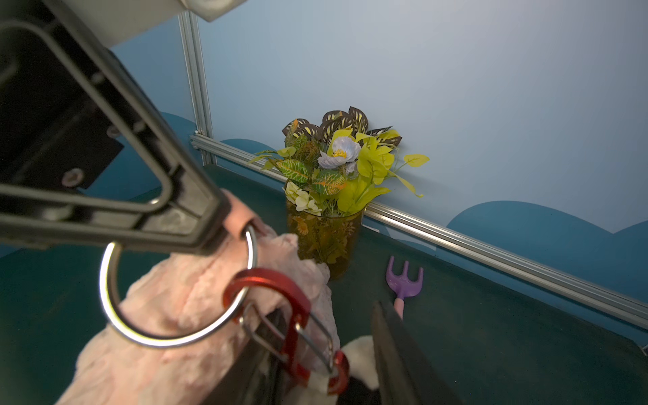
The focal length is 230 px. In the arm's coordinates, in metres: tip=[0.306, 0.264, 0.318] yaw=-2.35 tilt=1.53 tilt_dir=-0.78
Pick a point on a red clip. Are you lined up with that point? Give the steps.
Red clip: at (257, 277)
Going straight down, the gripper lands at: (324, 329)
Offset right in the image ≈ -0.027 m
Offset up in the image ≈ -0.001 m
Image right, in the arm's axes = (cos(yaw), sin(yaw)) = (cos(-2.35), sin(-2.35)) = (-0.703, -0.711)
Image up, in the arm's axes = (-sin(yaw), cos(yaw)) = (0.711, -0.703)
Move = offset right * image right + offset up * image up = -0.027 * (-0.703, -0.711) + (-0.001) * (0.711, -0.703) = (0.018, 0.020) m
Target = tip + move = (0.306, 0.264) + (0.018, 0.020) = (0.324, 0.284) m
Length of the move = sqrt(0.018^2 + 0.020^2) = 0.027 m
Lined up (within 0.02 m)? 0.027 >= 0.02, so no
